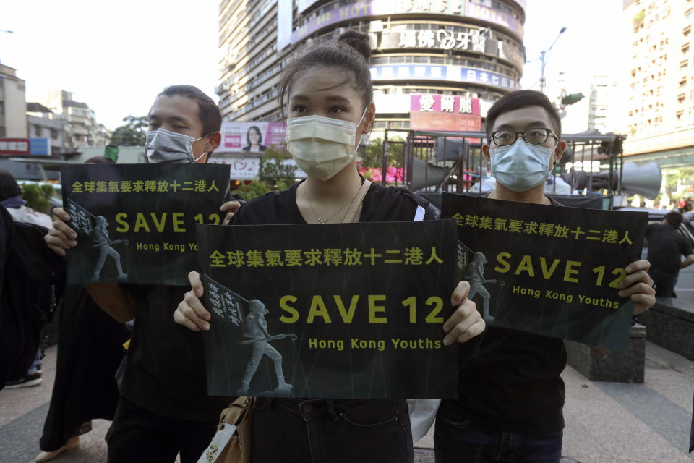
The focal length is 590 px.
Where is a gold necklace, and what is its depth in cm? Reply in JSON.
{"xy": [333, 213], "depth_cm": 103.4}
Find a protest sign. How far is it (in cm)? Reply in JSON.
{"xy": [329, 309], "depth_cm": 89.3}
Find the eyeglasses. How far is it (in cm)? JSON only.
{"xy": [525, 134], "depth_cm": 124.2}
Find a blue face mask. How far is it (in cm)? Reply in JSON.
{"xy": [520, 165], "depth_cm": 121.9}
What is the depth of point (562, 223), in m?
1.041
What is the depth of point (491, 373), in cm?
110.7
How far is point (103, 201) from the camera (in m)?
1.106
